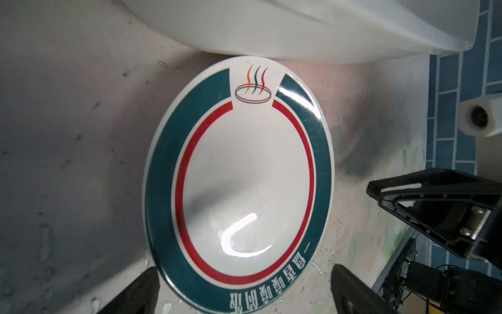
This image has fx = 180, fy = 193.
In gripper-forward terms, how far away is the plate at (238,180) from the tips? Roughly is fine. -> 5 cm
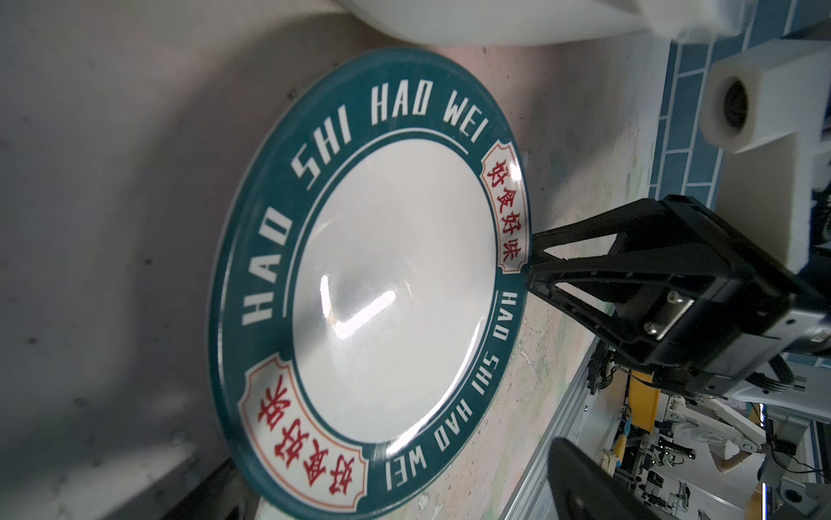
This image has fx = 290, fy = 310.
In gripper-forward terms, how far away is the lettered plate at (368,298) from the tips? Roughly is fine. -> 4 cm
